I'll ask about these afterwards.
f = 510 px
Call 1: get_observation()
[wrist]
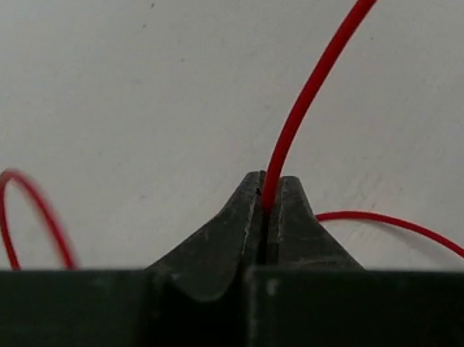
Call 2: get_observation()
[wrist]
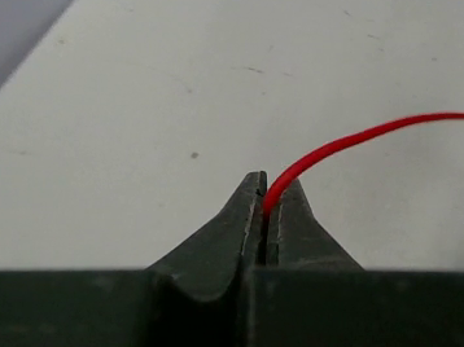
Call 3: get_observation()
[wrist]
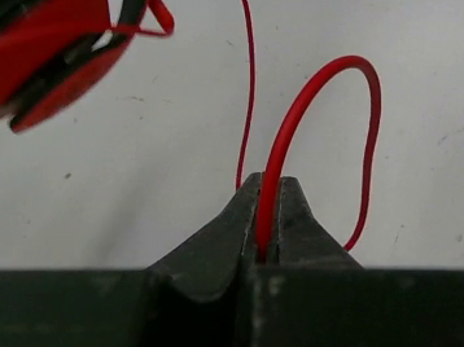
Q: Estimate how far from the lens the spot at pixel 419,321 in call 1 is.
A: Close to 0.032 meters.
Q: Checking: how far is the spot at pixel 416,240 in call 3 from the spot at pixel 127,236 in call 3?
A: 0.257 meters
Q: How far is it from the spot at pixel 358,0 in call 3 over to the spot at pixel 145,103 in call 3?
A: It's about 0.287 meters.
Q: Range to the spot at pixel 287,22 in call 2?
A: I'd say 0.547 meters.
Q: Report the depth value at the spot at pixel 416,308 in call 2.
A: 0.033 meters from the camera.
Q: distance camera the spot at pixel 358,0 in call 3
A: Estimated at 0.604 meters.
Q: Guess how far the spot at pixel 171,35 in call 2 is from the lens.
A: The spot at pixel 171,35 in call 2 sits about 0.553 meters away.
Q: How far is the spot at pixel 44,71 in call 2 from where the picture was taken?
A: I'd say 0.545 meters.
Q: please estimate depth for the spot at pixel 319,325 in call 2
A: The spot at pixel 319,325 in call 2 sits about 0.033 meters away.
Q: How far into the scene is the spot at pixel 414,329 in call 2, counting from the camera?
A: The depth is 0.032 meters.
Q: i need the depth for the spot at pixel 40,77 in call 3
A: Depth: 0.223 meters.
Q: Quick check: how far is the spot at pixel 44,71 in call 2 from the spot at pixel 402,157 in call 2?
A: It comes to 0.374 meters.
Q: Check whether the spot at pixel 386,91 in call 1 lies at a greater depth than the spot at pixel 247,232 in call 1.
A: yep
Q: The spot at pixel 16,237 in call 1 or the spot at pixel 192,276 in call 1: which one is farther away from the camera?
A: That would be the spot at pixel 16,237 in call 1.
